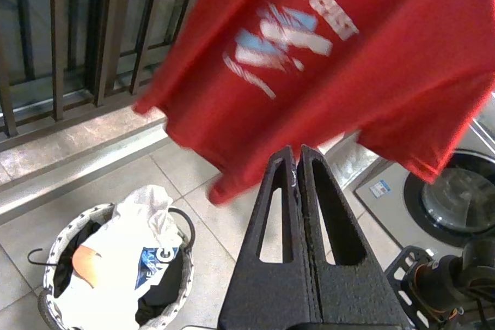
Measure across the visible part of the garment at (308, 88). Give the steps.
True size ≈ 55.4 cm
Edge pixels: (150, 88), (494, 88)
Apparent size = 494 − 150 = 344 px
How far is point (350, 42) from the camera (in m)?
0.48
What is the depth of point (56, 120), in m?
0.97
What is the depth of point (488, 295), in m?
0.51
